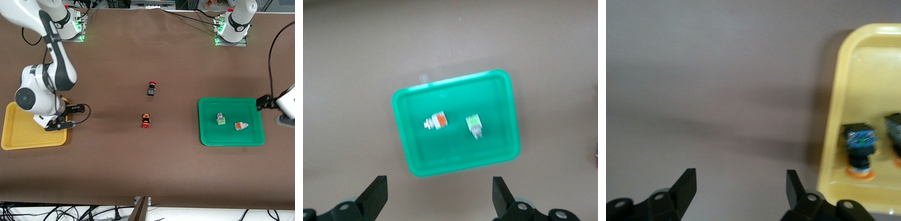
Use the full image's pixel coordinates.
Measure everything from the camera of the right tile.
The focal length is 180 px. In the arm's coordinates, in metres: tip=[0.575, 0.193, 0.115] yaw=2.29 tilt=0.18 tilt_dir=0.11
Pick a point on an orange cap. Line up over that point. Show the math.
Orange cap: pixel (860, 174)
Going straight down, the gripper lands at: (755, 129)
Gap right in the picture ≈ 0.158 m
Gap up in the picture ≈ -0.060 m
Picture right, in the arm's axes = (cos(yaw), sin(yaw)) = (cos(2.29), sin(2.29)) = (-0.659, 0.752)
Picture up, in the arm's axes = (-sin(yaw), cos(yaw)) = (-0.752, -0.659)
Move = gap right · picture right + gap up · picture up = 0.158 · (-0.659, 0.752) + (-0.060) · (-0.752, -0.659) = (-0.059, 0.158) m
Goal = tip + move = (0.575, 0.193) + (-0.059, 0.158) = (0.516, 0.351) m
Distance to move = √((-0.059)² + 0.158²) = 0.169 m
Lined up already (within 0.02 m)? 0.169 ≥ 0.02, so no
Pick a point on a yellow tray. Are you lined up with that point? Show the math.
Yellow tray: pixel (864, 59)
Going straight down, the gripper lands at: (755, 129)
Gap right in the picture ≈ 0.148 m
Gap up in the picture ≈ 0.103 m
Picture right, in the arm's axes = (cos(yaw), sin(yaw)) = (cos(2.29), sin(2.29)) = (-0.659, 0.752)
Picture up, in the arm's axes = (-sin(yaw), cos(yaw)) = (-0.752, -0.659)
Move = gap right · picture right + gap up · picture up = 0.148 · (-0.659, 0.752) + 0.103 · (-0.752, -0.659) = (-0.175, 0.043) m
Goal = tip + move = (0.575, 0.193) + (-0.175, 0.043) = (0.400, 0.236) m
Distance to move = √((-0.175)² + 0.043²) = 0.180 m
Lined up (within 0.02 m)? 0.180 ≥ 0.02, so no
